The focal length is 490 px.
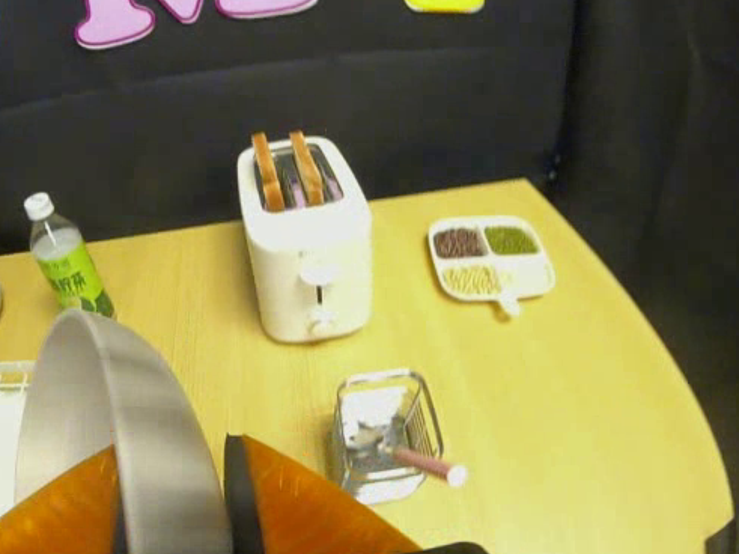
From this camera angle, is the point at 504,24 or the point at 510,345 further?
the point at 504,24

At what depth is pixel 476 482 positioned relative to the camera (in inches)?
15.93

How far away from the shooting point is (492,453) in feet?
1.410

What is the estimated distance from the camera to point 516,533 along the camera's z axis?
14.23 inches

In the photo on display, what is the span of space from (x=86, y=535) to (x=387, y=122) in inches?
31.32

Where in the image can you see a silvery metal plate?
[119,423]

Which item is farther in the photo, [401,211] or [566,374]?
[401,211]

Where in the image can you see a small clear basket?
(381, 431)

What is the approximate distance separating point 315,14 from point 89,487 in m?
0.712

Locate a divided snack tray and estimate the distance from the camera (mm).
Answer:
(491, 258), 626 mm

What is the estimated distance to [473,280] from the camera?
601mm

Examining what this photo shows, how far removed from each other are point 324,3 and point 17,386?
2.320 feet

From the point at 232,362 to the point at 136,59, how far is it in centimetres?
48.1

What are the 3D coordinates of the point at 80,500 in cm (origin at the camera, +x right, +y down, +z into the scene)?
(-6.1, 6.2, 8.9)

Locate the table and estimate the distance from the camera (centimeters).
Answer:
(574, 438), 44.0 centimeters

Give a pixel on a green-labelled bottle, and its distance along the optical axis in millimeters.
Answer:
(66, 261), 440 millimeters

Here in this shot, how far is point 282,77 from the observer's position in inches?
26.06

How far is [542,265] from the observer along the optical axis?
62.0 cm

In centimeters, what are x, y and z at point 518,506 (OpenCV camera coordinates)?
(15.3, 22.7, 38.3)

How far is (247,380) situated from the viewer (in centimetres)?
49.1

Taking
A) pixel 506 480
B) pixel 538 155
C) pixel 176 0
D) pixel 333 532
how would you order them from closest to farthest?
pixel 333 532
pixel 506 480
pixel 176 0
pixel 538 155

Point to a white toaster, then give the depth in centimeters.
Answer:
[306,243], 43.9 centimeters

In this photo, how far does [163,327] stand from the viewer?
54.3 cm
